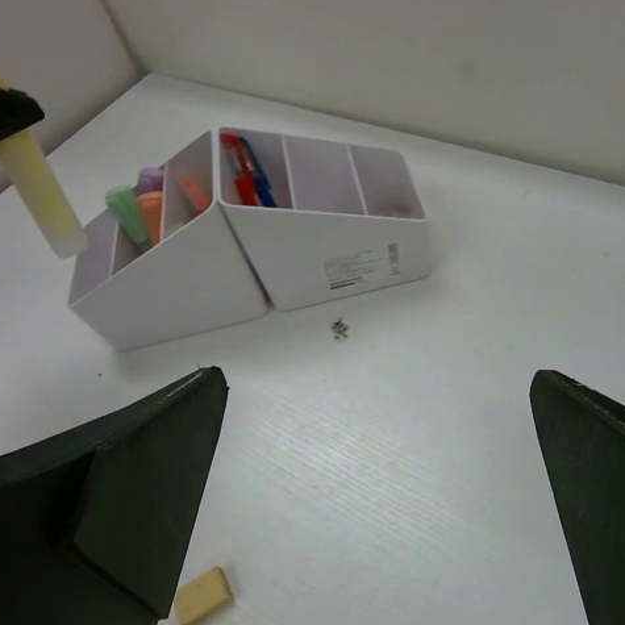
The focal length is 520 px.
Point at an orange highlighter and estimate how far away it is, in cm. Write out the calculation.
Position in the image: (149, 201)
Opposite edges: (150, 192), (150, 241)
Apparent size = 241 − 192 = 49 px
Real size ≈ 4.0 cm
Distance from the camera = focal length × real size / apparent size = 520 × 4.0 / 49 = 42.4 cm
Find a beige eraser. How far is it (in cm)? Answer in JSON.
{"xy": [208, 594], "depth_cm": 32.1}
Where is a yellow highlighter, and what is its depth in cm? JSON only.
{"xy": [17, 151], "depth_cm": 29.9}
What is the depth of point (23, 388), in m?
0.445
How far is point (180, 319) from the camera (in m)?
0.433
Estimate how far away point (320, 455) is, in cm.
37.8
